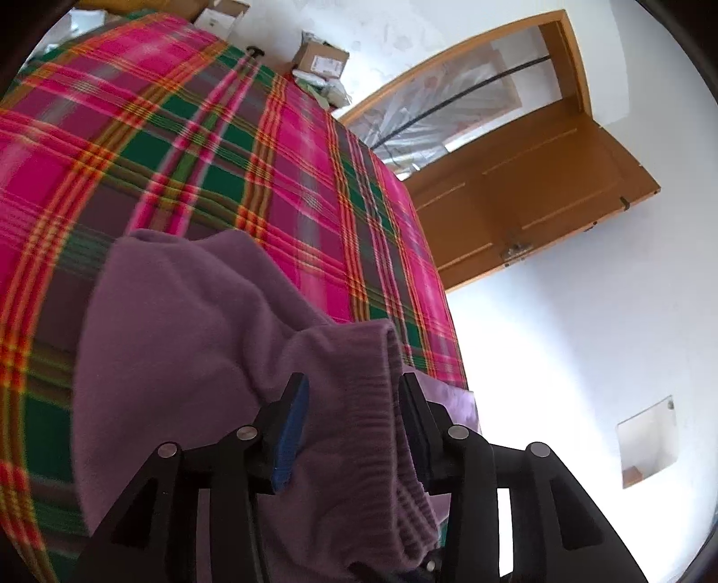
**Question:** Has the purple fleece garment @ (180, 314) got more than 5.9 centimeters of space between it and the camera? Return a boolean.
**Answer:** True

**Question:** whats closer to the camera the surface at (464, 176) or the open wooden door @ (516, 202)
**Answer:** open wooden door @ (516, 202)

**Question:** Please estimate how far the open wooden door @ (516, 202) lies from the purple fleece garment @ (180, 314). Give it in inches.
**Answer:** 65.7

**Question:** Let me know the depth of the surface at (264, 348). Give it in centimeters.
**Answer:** 13.6

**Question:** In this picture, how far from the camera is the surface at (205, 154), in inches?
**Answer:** 7.3

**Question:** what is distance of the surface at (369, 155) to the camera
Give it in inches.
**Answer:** 21.3

